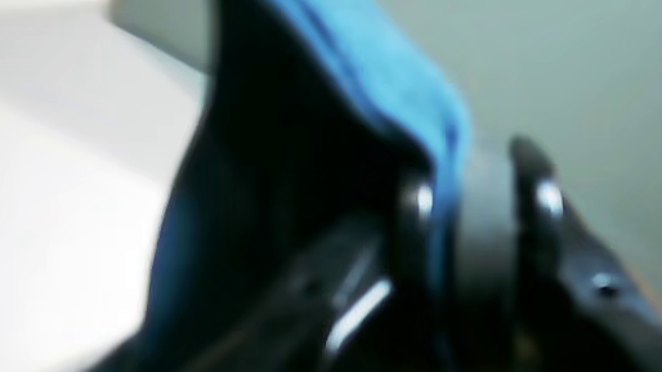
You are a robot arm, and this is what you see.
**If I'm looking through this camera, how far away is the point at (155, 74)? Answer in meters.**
Approximately 0.626 m

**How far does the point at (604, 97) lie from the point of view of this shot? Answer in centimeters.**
Approximately 55.5 cm

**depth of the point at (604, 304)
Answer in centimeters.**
Approximately 7.7 cm

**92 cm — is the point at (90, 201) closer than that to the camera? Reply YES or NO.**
YES

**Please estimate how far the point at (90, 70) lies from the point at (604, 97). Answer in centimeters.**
Approximately 41.2 cm

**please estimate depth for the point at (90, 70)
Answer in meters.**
Approximately 0.598 m

